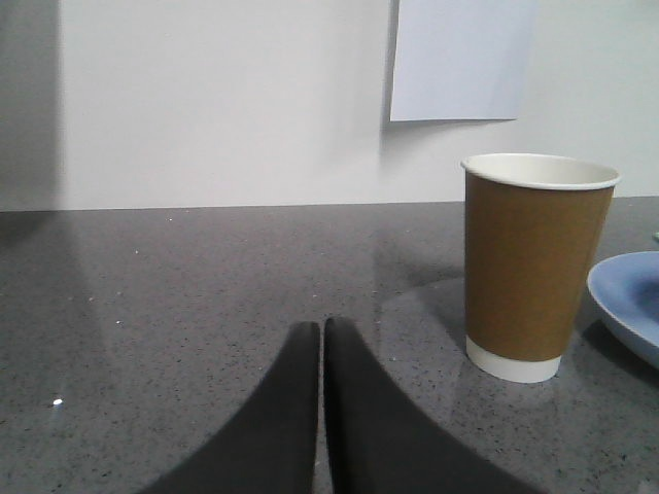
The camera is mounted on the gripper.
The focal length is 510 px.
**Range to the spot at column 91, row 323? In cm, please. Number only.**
38.4

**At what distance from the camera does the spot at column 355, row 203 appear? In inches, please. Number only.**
27.6

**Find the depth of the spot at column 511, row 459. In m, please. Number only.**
0.248

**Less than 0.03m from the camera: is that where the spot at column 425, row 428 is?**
nope

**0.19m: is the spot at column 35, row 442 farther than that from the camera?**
yep

